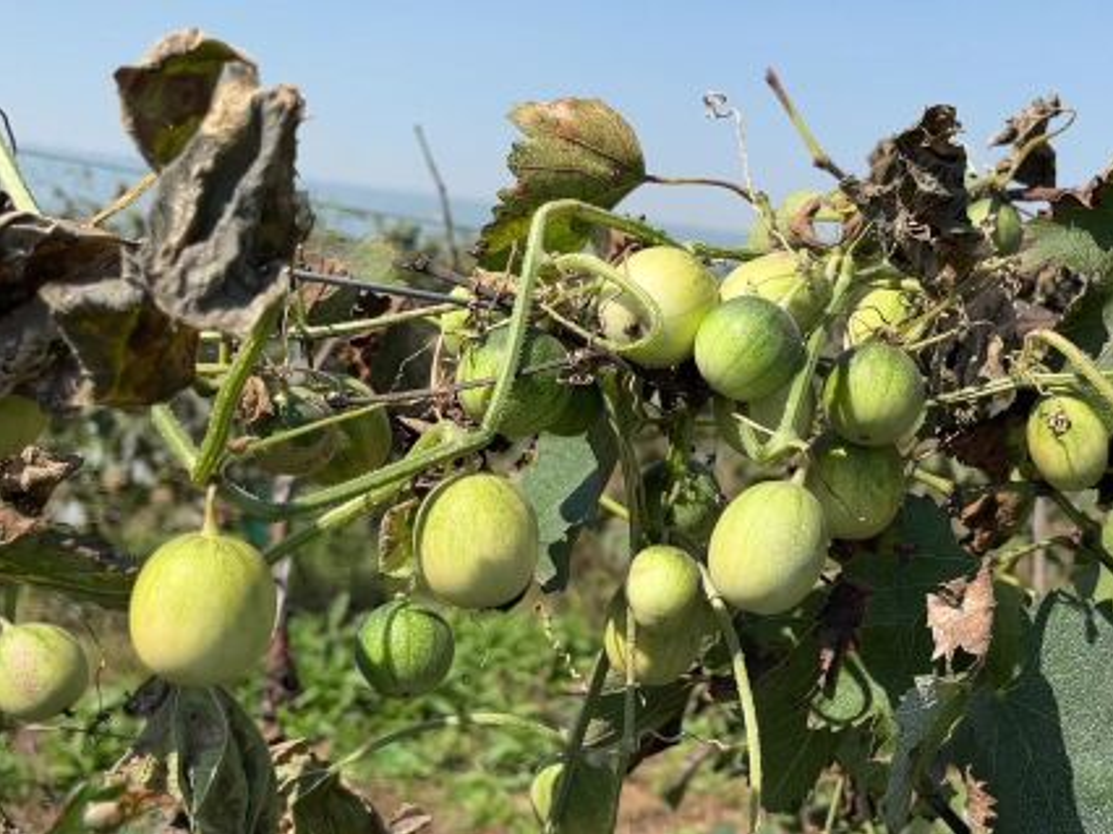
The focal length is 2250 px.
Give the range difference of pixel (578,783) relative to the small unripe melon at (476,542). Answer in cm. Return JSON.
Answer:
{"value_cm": 12.6}
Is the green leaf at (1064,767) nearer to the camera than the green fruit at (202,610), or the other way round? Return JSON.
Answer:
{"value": "green fruit"}
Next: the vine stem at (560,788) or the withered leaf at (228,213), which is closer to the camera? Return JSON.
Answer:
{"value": "withered leaf"}
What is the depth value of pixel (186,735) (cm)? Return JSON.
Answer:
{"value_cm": 76.9}
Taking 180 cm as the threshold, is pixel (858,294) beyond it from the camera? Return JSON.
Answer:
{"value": false}
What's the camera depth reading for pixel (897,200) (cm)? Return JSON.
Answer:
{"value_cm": 82.2}
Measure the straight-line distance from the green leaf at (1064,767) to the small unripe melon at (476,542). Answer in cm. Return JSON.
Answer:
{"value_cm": 24.5}
